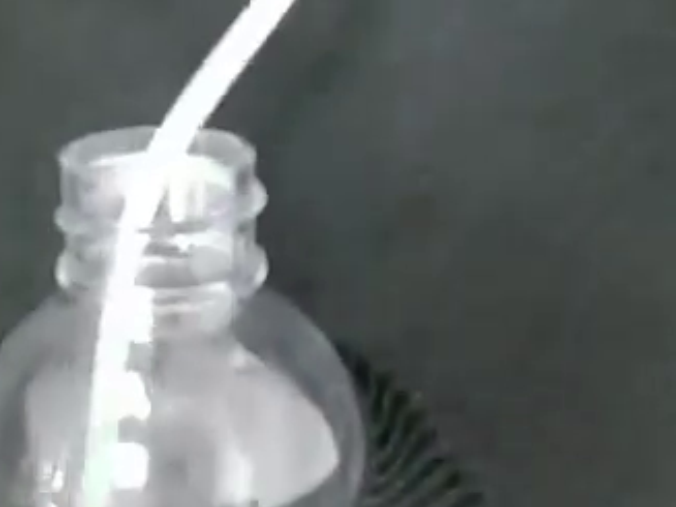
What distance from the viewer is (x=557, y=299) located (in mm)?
138

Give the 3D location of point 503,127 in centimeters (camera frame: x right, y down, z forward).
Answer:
(2.1, -1.6, 12.4)

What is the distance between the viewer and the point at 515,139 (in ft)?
0.411

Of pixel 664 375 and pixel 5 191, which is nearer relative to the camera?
pixel 5 191

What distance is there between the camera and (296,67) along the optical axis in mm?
115

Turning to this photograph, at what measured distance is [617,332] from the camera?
143mm

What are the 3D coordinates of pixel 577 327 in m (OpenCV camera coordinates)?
(0.034, 0.011, 0.141)

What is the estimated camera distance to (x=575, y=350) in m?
0.142

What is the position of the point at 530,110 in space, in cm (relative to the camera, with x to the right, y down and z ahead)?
(2.4, -1.8, 12.5)

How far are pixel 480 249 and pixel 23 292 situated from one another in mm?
61

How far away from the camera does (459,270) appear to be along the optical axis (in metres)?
0.130

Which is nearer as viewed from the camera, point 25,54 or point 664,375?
point 25,54

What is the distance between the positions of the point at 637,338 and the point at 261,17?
0.242ft

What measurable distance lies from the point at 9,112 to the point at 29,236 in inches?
0.60

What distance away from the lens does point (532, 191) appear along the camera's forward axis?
0.129 metres

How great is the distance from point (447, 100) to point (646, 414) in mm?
62

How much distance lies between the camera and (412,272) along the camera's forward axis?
0.127 meters

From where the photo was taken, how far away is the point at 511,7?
0.391 feet

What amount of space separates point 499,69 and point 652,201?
3.2cm

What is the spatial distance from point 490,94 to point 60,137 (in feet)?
0.177
